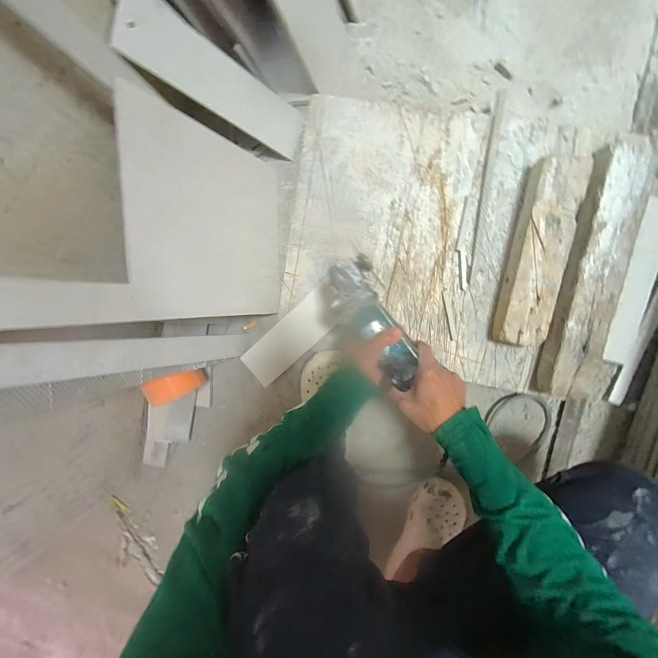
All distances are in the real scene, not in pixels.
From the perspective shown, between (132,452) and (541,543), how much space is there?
29.66 inches

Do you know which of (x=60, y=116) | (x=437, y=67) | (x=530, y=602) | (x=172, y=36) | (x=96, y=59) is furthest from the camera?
(x=437, y=67)

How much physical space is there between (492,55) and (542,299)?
1.561 feet

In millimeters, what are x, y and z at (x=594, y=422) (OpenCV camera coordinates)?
(527, 185, 554)

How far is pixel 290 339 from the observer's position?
59.0 cm

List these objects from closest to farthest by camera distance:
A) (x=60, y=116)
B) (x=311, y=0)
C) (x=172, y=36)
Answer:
1. (x=60, y=116)
2. (x=172, y=36)
3. (x=311, y=0)

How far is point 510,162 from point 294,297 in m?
0.470

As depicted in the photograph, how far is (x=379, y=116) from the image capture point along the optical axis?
20.38 inches

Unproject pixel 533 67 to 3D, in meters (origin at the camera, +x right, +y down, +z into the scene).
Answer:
(0.384, -0.491, 0.524)

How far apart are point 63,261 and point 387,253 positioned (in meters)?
0.519

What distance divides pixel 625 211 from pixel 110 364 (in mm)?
824

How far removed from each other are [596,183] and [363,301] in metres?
0.437

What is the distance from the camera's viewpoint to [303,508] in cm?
25.0

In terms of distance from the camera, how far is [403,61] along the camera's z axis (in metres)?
0.548

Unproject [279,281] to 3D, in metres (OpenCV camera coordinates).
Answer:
(-0.106, -0.101, 0.600)

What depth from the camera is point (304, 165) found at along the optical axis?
1.795 feet

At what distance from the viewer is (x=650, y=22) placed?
493 mm

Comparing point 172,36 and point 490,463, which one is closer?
point 490,463

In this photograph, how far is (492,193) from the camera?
0.514 m

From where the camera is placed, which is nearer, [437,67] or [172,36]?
[172,36]

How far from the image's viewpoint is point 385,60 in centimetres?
54.8

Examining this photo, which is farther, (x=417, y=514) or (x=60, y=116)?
(x=417, y=514)

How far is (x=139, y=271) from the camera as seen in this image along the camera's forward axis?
0.369 meters
